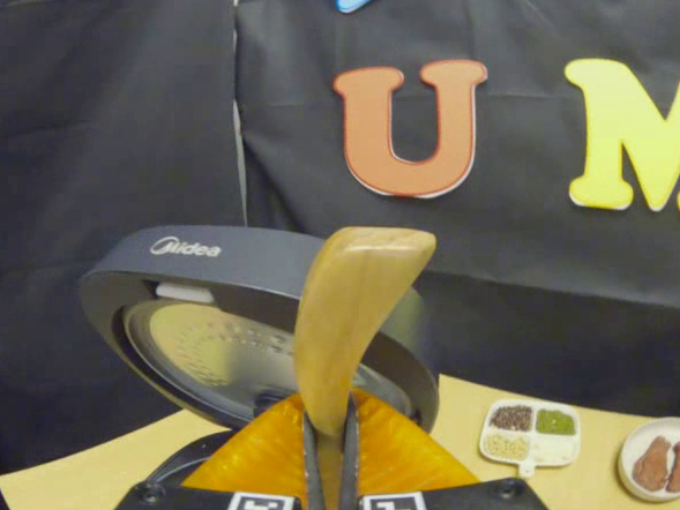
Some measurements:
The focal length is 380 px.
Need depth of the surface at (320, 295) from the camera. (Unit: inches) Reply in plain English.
In this image, the depth of the surface at (320, 295) is roughly 4 inches.
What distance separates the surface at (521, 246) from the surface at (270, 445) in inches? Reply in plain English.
distance from the surface at (521, 246) to the surface at (270, 445) is roughly 25 inches
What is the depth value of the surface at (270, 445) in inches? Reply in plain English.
The range from the camera to the surface at (270, 445) is 4 inches.
